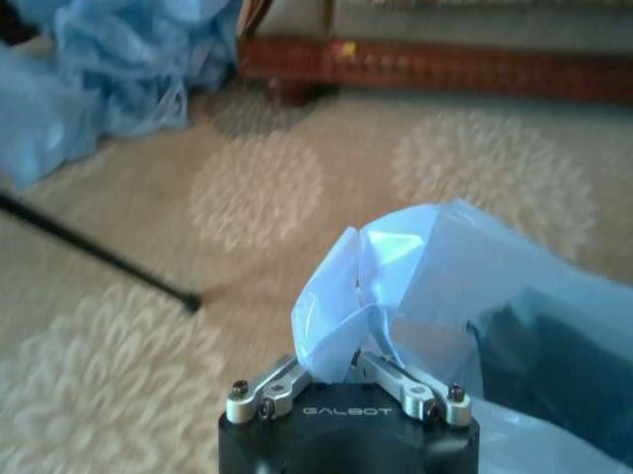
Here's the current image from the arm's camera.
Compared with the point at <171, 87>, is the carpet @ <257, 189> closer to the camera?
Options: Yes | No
Yes
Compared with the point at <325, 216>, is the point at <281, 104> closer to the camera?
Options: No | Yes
No
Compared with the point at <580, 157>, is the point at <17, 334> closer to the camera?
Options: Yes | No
Yes
